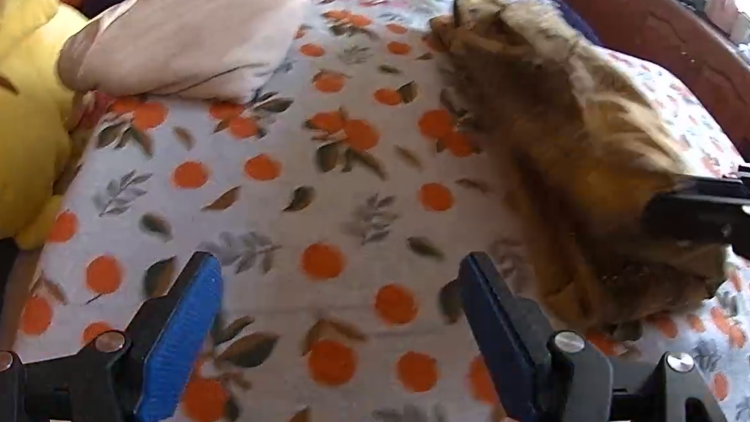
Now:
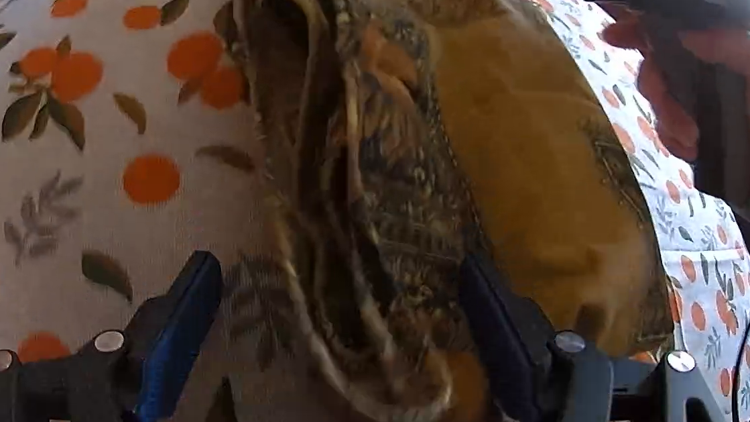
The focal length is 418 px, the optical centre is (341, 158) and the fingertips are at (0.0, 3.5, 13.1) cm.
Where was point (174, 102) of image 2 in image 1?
[434, 153]
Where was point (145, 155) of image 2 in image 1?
[428, 183]
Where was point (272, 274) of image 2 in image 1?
[517, 246]
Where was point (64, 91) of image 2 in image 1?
[356, 142]
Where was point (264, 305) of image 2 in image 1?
[513, 263]
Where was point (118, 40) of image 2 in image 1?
[379, 111]
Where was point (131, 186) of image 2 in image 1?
[426, 201]
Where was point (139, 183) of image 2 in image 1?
[430, 199]
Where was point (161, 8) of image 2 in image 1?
[397, 90]
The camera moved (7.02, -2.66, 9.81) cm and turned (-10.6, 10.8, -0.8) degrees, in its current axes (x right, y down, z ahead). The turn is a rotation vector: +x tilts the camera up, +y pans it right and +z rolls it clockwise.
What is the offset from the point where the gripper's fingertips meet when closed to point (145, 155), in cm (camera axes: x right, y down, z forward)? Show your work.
In image 1: (428, 183)
Lens distortion: too large to triangulate
Depth ≈ 12.7 cm
Right of the camera ≈ -6.5 cm
Down from the camera ≈ -0.1 cm
Offset = (right, down, depth) - fingertips = (-6.5, -0.1, 12.7) - (0.0, 3.5, 13.1) = (-6.5, -3.6, -0.4) cm
Between the fingers? no
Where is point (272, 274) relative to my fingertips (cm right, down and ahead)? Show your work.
In image 1: (517, 246)
Lens distortion: too large to triangulate
Depth ≈ 11.9 cm
Right of the camera = (x - centre x) · depth / focal length = (272 - 341) · 11.9 / 418 = -2.0 cm
Down from the camera = (y - centre y) · depth / focal length = (274 - 158) · 11.9 / 418 = 3.3 cm
Offset = (right, down, depth) - fingertips = (-2.0, 3.3, 11.9) - (0.0, 3.5, 13.1) = (-2.0, -0.2, -1.2) cm
Between the fingers? maybe
